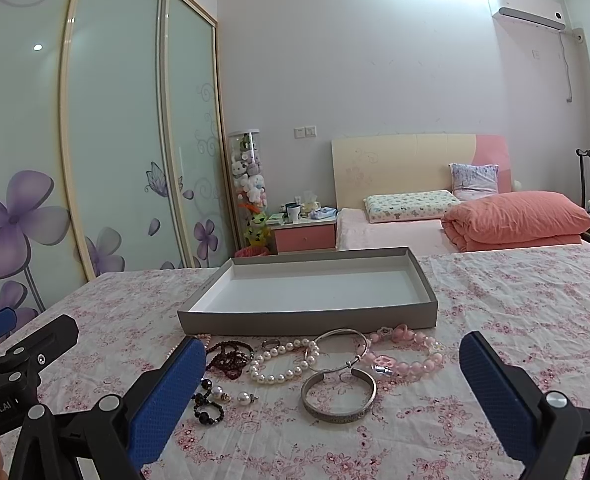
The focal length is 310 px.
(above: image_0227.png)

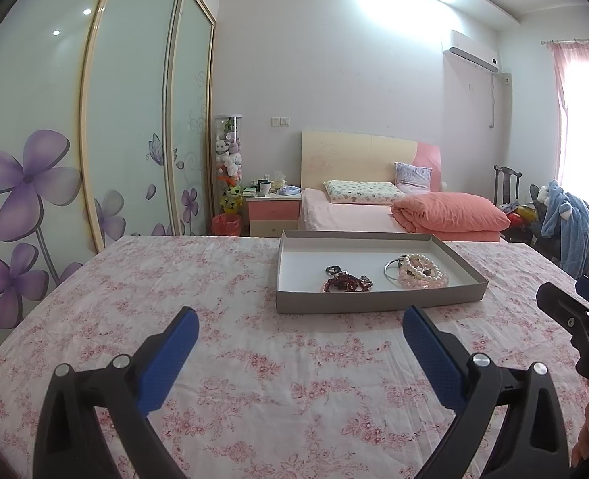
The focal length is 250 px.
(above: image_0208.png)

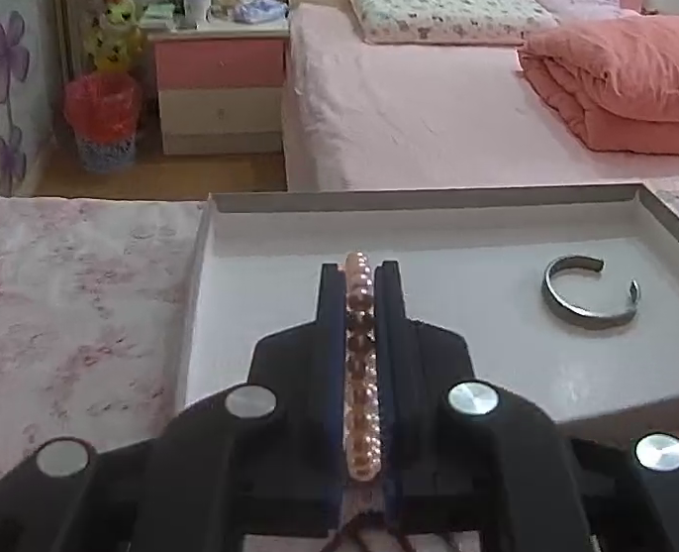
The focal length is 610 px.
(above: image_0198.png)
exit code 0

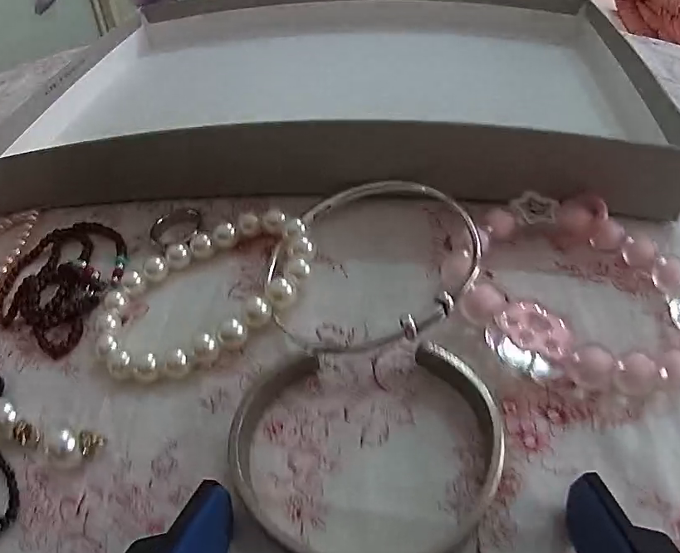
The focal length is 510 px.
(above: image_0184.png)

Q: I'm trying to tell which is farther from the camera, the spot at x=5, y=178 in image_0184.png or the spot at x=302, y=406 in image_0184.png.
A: spot at x=5, y=178 in image_0184.png
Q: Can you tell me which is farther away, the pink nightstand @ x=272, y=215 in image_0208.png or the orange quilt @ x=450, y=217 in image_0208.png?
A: pink nightstand
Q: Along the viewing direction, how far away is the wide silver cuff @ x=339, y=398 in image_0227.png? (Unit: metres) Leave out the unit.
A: 0.24
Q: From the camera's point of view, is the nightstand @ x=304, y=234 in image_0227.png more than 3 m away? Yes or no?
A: no
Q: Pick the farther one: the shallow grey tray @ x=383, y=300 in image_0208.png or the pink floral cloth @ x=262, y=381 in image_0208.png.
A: shallow grey tray
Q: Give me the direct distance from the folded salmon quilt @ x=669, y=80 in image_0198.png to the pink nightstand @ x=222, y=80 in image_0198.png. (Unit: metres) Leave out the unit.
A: 1.38
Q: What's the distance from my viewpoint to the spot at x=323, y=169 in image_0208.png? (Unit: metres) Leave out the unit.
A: 2.25
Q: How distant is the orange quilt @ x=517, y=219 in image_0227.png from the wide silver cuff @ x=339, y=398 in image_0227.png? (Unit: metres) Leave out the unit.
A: 1.25
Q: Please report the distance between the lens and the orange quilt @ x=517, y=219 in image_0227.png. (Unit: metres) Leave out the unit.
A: 1.06
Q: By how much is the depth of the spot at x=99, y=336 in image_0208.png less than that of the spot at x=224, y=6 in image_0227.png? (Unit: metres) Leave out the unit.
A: 1.89
